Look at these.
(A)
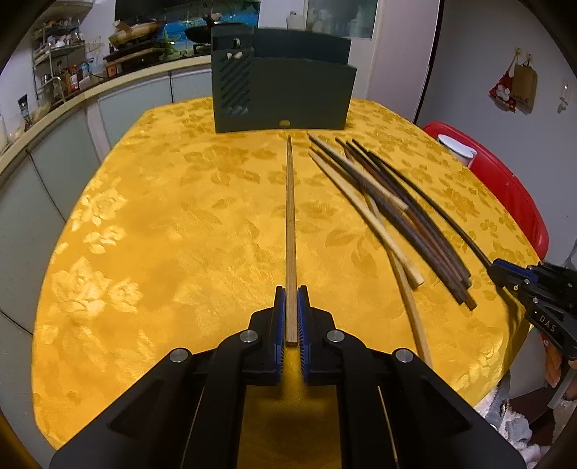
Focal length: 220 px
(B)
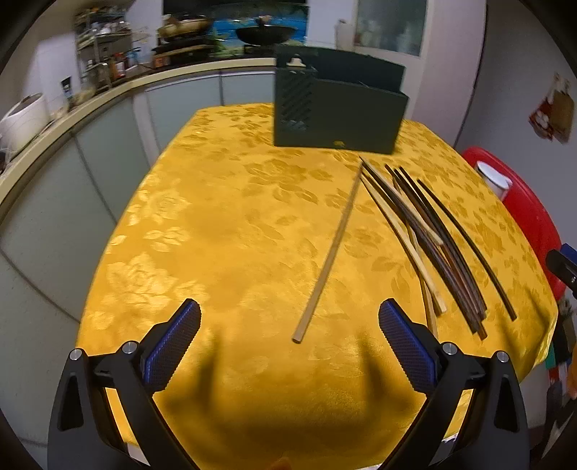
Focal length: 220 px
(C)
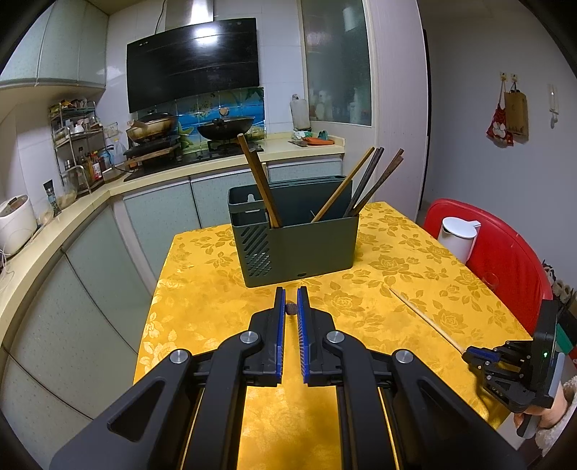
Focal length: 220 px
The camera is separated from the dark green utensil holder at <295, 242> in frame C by 14 inches.
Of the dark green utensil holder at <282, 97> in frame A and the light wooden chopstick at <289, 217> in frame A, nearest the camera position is the light wooden chopstick.
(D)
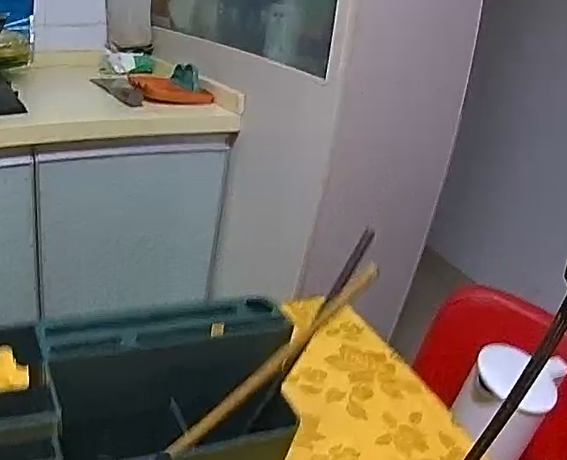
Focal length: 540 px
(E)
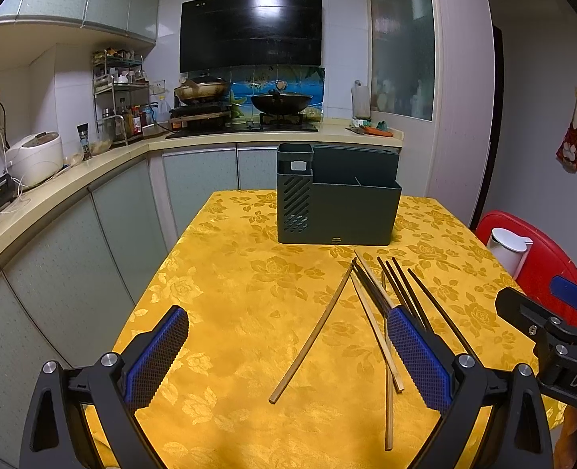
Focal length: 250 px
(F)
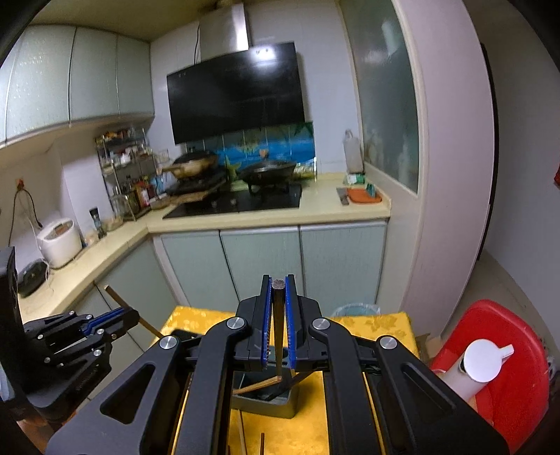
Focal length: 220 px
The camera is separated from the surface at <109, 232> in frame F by 40 inches.
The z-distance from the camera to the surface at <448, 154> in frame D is 40 inches.
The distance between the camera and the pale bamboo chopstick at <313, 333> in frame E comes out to 11 inches.
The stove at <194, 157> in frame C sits 41 inches from the camera.
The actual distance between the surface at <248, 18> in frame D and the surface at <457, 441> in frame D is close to 32 inches.
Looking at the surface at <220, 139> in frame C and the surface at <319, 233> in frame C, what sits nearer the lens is the surface at <319, 233> in frame C.
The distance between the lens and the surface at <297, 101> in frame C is 49 inches.
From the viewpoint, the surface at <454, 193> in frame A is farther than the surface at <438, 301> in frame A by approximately 4 inches.
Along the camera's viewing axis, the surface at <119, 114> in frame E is 37 inches out.
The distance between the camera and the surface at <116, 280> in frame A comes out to 5 inches.
